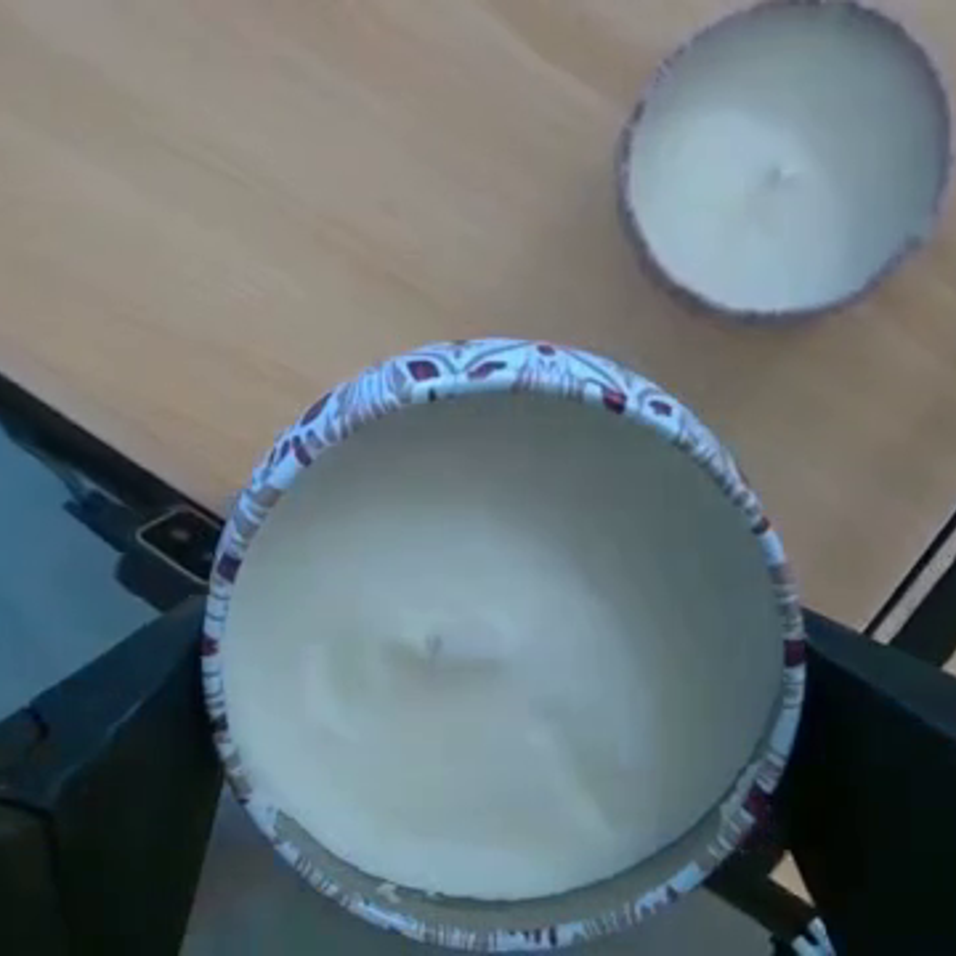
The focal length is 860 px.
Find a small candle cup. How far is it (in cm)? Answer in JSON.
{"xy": [787, 131], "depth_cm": 16.4}
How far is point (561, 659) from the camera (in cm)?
9.3
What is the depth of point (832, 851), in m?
0.083
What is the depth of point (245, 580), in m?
0.085
